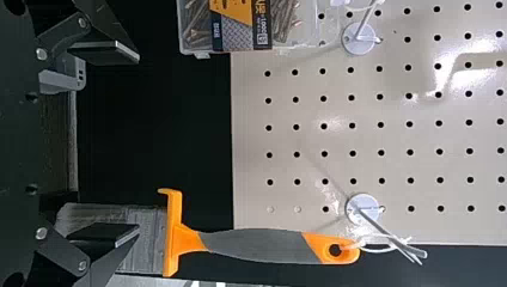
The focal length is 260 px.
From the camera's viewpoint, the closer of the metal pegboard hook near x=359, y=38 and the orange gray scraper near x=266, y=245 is the orange gray scraper.
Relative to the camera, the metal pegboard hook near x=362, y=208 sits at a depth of 27.5cm.
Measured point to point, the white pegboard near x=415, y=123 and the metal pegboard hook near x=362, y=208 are 10.6cm apart.
